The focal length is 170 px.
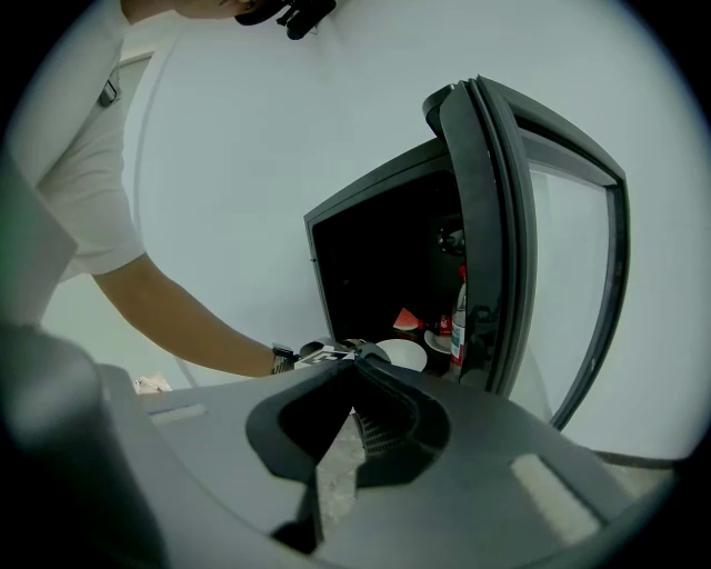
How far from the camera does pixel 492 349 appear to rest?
0.094 metres

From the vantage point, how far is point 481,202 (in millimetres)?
80

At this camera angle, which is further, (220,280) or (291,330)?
(291,330)

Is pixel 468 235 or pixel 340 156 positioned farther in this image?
pixel 340 156

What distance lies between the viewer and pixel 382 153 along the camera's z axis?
0.593 metres

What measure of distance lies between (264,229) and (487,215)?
2.119 feet

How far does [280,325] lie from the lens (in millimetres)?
616

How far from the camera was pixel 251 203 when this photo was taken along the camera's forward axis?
518 millimetres

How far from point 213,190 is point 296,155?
0.350 metres

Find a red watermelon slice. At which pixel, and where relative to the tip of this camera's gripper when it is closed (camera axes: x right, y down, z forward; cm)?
(406, 321), offset (16.2, 7.4, 39.6)

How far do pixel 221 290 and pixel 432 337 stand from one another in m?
0.690

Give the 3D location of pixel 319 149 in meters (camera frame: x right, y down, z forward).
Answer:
(-0.163, -0.585, 0.626)

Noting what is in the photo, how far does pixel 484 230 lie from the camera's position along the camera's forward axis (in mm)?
84

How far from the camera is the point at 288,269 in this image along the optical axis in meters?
0.617

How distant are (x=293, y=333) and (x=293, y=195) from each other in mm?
558

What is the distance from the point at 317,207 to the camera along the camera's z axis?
325mm

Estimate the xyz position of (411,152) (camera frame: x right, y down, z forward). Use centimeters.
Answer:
(5.6, -13.1, 14.2)

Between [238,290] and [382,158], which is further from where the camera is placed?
[382,158]
